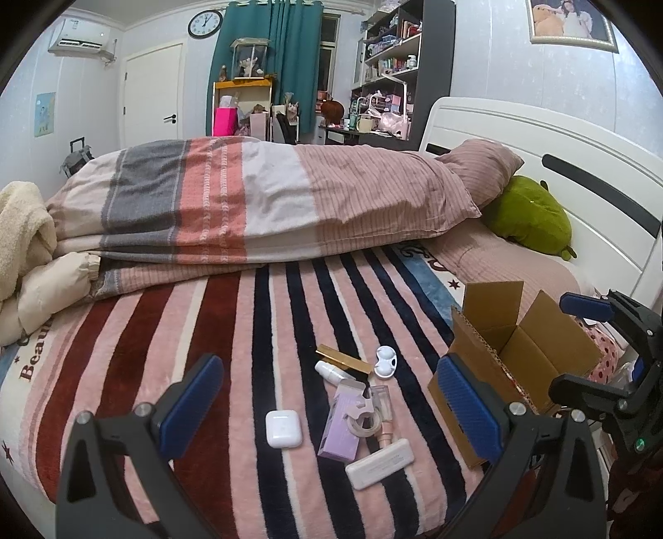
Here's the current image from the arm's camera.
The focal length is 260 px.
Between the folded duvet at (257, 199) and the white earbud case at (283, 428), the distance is forty-six centimetres.
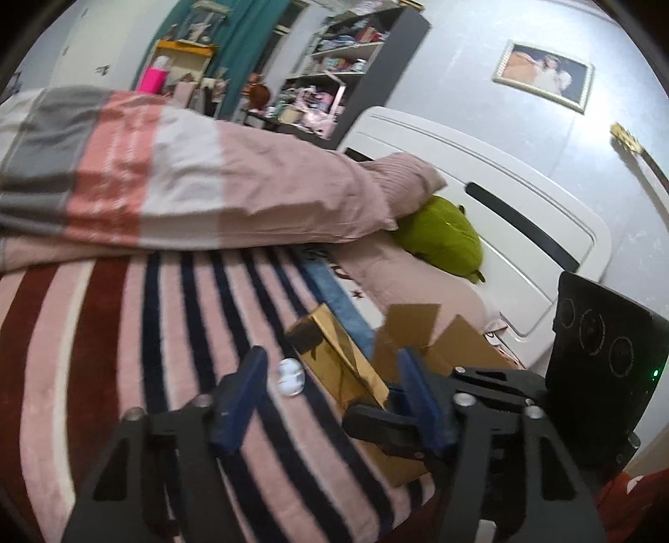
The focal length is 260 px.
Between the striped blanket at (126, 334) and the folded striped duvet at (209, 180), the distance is thirty-two centimetres.
